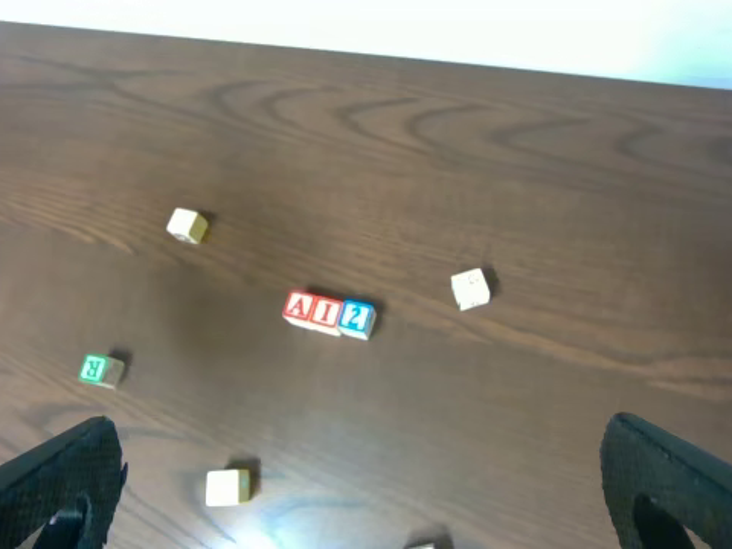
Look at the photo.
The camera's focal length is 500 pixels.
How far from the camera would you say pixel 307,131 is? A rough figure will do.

Approximately 64 centimeters.

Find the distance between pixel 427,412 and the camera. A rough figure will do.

Approximately 48 centimeters.

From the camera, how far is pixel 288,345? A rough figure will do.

Approximately 54 centimeters.

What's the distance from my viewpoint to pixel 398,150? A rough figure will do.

Approximately 60 centimeters.

